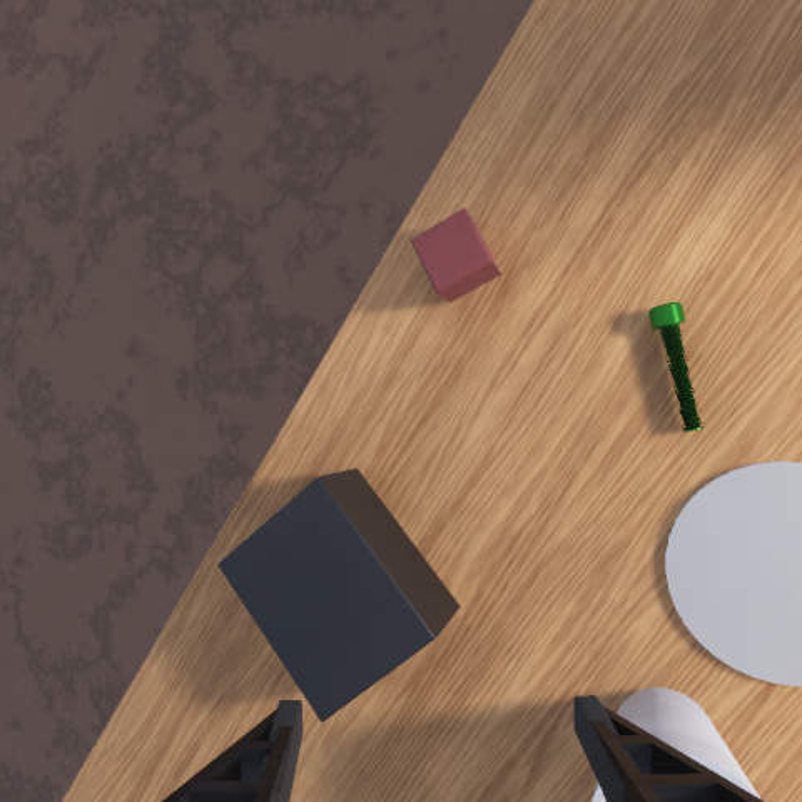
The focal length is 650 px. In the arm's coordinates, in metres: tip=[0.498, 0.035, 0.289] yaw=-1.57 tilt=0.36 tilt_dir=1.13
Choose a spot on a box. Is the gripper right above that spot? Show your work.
Box: pixel (338, 590)
Where the gripper would land: (540, 533)
Gap right in the picture ≈ -0.093 m
Gap up in the picture ≈ -0.022 m
Picture right, in the arm's axes = (cos(yaw), sin(yaw)) = (cos(-1.57), sin(-1.57)) = (0.001, -1.000)
Picture up, in the arm's axes = (-sin(yaw), cos(yaw)) = (1.000, 0.001)
Move = gap right × picture right + gap up × picture up = -0.093 × (0.001, -1.000) + (-0.022) × (1.000, 0.001) = (-0.022, 0.093) m
Target = tip + move = (0.498, 0.035) + (-0.022, 0.093) = (0.476, 0.128) m
Length of the move = √((-0.022)² + 0.093²) = 0.096 m
Lined up (within 0.02 m)? 0.096 ≥ 0.02, so no
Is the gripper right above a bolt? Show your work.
Bolt: pixel (677, 360)
Where the gripper would land: (540, 533)
Gap right in the picture ≈ 0.067 m
Gap up in the picture ≈ 0.089 m
Picture right, in the arm's axes = (cos(yaw), sin(yaw)) = (cos(-1.57), sin(-1.57)) = (0.001, -1.000)
Picture up, in the arm's axes = (-sin(yaw), cos(yaw)) = (1.000, 0.001)
Move = gap right × picture right + gap up × picture up = 0.067 × (0.001, -1.000) + 0.089 × (1.000, 0.001) = (0.089, -0.067) m
Target = tip + move = (0.498, 0.035) + (0.089, -0.067) = (0.587, -0.032) m
Length of the move = √(0.089² + (-0.067)²) = 0.111 m
Lined up (within 0.02 m)? 0.111 ≥ 0.02, so no
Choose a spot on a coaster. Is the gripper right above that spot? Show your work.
Coaster: pixel (792, 573)
Where the gripper would land: (540, 533)
Gap right in the picture ≈ 0.114 m
Gap up in the picture ≈ -0.012 m
Picture right, in the arm's axes = (cos(yaw), sin(yaw)) = (cos(-1.57), sin(-1.57)) = (0.001, -1.000)
Picture up, in the arm's axes = (-sin(yaw), cos(yaw)) = (1.000, 0.001)
Move = gap right × picture right + gap up × picture up = 0.114 × (0.001, -1.000) + (-0.012) × (1.000, 0.001) = (-0.012, -0.114) m
Target = tip + move = (0.498, 0.035) + (-0.012, -0.114) = (0.486, -0.079) m
Length of the move = √((-0.012)² + (-0.114)²) = 0.115 m
Lined up (within 0.02 m)? 0.115 ≥ 0.02, so no
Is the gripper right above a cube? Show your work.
Cube: pixel (455, 256)
Where the gripper would land: (540, 533)
Gap right in the picture ≈ -0.036 m
Gap up in the picture ≈ 0.144 m
Picture right, in the arm's axes = (cos(yaw), sin(yaw)) = (cos(-1.57), sin(-1.57)) = (0.001, -1.000)
Picture up, in the arm's axes = (-sin(yaw), cos(yaw)) = (1.000, 0.001)
Move = gap right × picture right + gap up × picture up = -0.036 × (0.001, -1.000) + 0.144 × (1.000, 0.001) = (0.144, 0.036) m
Target = tip + move = (0.498, 0.035) + (0.144, 0.036) = (0.642, 0.071) m
Length of the move = √(0.144² + 0.036²) = 0.148 m
Lined up (within 0.02 m)? 0.148 ≥ 0.02, so no
